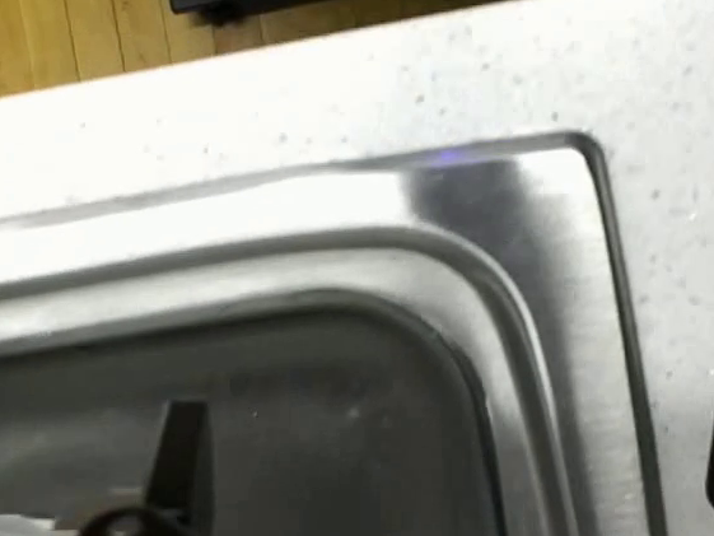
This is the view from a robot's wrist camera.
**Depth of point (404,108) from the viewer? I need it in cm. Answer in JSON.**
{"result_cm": 30.2}

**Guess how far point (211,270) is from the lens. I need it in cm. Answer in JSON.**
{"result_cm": 30.4}

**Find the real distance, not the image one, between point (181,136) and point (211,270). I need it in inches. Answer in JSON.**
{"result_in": 1.8}

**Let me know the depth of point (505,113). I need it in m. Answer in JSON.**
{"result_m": 0.302}

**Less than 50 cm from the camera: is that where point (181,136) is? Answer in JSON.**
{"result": true}

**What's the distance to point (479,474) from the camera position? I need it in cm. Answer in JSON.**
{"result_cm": 31.0}

